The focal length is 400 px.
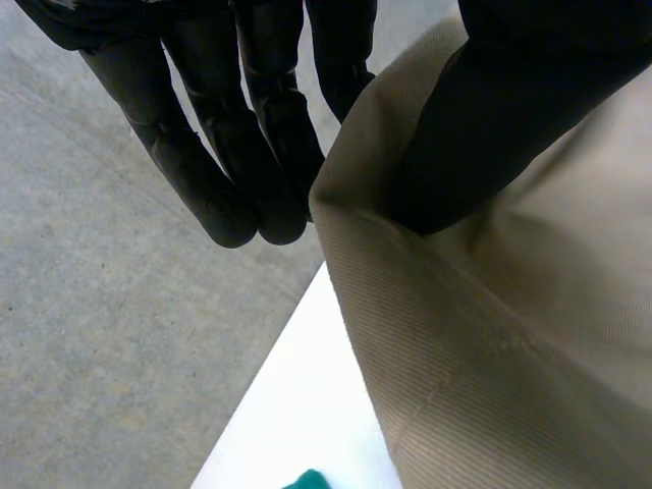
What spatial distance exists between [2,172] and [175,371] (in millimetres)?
375

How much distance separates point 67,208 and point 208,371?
1.104 feet

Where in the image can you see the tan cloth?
[489, 337]

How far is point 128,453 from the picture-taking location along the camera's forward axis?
612 millimetres

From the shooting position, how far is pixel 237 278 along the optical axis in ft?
2.341

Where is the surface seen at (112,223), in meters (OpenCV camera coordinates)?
(-0.325, -0.037, 0.603)

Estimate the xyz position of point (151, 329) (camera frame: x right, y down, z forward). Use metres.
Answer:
(-0.279, 0.130, 0.632)

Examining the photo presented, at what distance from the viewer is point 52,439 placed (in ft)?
1.839

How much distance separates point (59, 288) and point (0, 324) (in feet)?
0.259

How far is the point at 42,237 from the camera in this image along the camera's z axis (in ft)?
1.819

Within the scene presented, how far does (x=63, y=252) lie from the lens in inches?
22.38

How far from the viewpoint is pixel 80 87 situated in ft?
1.893

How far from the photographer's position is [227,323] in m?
0.702

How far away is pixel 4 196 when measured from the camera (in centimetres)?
53.0

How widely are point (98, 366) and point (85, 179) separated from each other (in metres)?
0.277

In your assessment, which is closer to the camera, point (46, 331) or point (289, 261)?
point (46, 331)

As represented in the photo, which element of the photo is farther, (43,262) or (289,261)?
(289,261)
